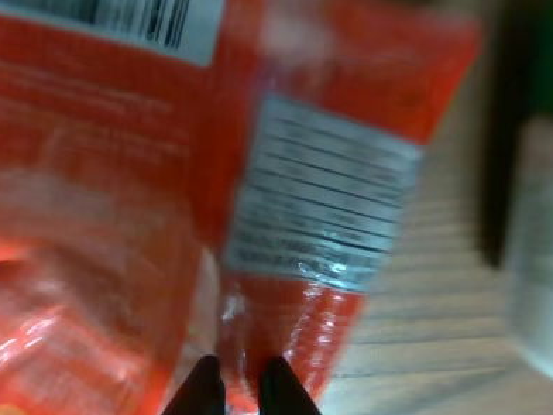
Question: Judge whether point (248, 323) lies more than 6 cm away from the camera.
[A] No
[B] Yes
Answer: B

Question: What depth would a depth sensor at the camera report for point (305, 209)?
[A] 6 cm
[B] 25 cm
[C] 12 cm
[D] 3 cm
Answer: C

Question: How far away does point (505, 360) sit from the point where this was shot?
[A] 16 cm
[B] 26 cm
Answer: A

Question: Estimate, in the real 3D scene, the distance from point (305, 209) to point (505, 360).
[A] 6 cm
[B] 10 cm
Answer: B

